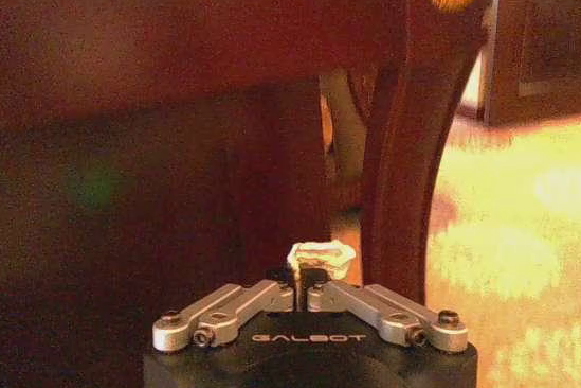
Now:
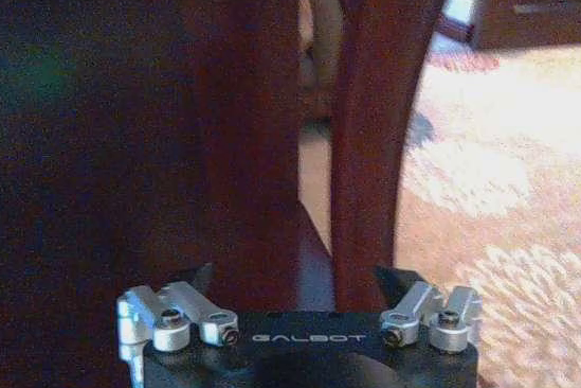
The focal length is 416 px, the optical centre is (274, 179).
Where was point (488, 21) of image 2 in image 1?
[496, 104]
